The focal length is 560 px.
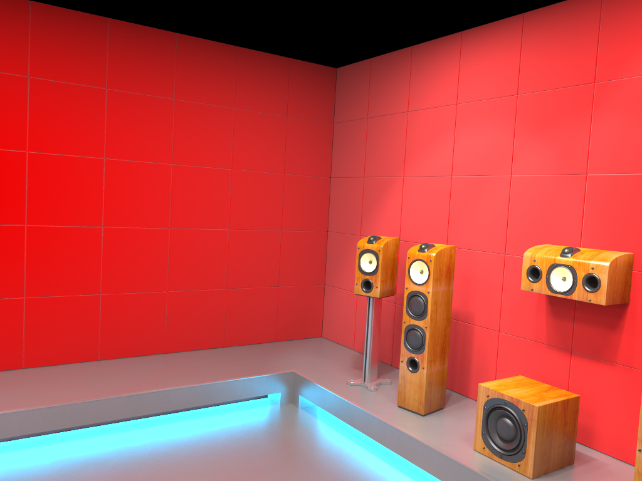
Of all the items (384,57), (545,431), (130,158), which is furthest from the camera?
(384,57)

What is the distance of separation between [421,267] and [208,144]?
2079 mm

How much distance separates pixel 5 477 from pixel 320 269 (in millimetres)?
2973

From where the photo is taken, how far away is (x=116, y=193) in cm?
410

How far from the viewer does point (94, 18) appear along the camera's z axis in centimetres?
392

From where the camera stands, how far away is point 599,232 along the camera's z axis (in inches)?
119

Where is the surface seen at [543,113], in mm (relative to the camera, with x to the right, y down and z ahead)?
(1326, -759, 3307)

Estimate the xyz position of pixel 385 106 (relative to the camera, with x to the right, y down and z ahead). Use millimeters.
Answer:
(526, -1085, 4506)

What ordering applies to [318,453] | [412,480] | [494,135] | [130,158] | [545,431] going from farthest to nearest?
[130,158], [494,135], [318,453], [412,480], [545,431]

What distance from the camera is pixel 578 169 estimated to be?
312 cm

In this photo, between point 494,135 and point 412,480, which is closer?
point 412,480

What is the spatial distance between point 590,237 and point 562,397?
0.90 m

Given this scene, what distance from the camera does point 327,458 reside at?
3.30 metres

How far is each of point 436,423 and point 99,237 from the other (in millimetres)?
2669

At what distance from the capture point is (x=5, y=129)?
12.1ft

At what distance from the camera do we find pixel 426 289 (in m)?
3.35

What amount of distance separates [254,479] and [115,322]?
5.91ft

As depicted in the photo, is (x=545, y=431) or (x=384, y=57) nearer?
(x=545, y=431)

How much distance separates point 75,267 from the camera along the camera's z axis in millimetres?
3995

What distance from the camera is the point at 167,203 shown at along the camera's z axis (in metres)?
4.32

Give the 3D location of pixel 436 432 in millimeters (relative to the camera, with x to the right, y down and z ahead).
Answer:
(656, 1090, 3153)

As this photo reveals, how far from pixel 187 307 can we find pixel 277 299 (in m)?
0.83

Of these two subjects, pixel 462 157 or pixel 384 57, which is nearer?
pixel 462 157
